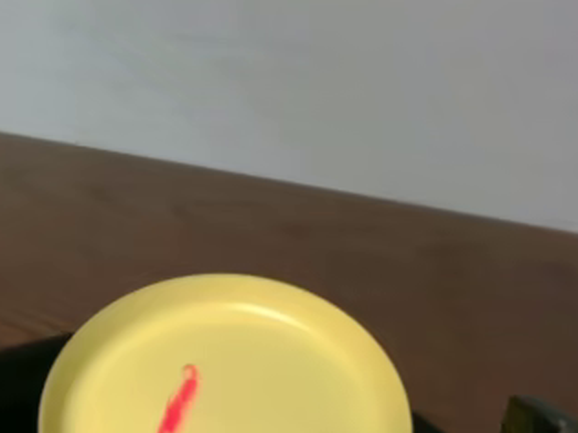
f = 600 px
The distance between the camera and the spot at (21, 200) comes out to 0.542 meters.
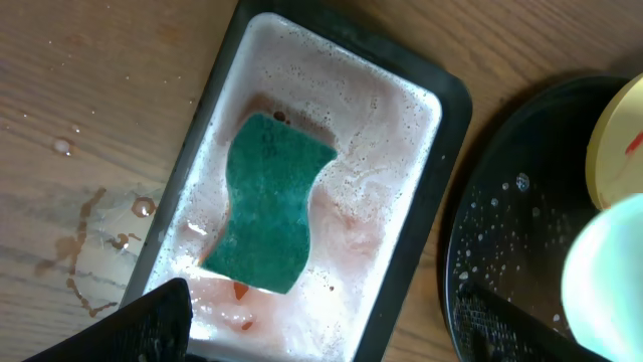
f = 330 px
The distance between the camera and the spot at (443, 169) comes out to 0.286 meters.
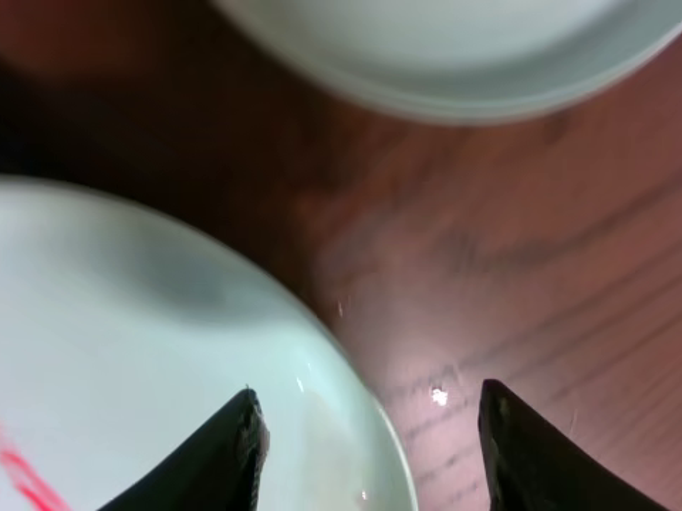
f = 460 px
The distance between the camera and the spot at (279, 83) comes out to 0.142 meters.
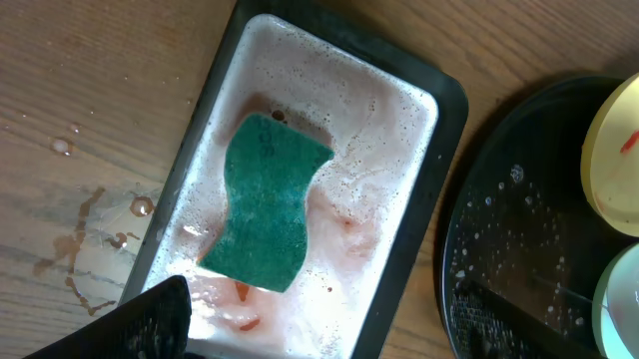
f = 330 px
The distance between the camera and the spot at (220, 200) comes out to 0.242 meters.
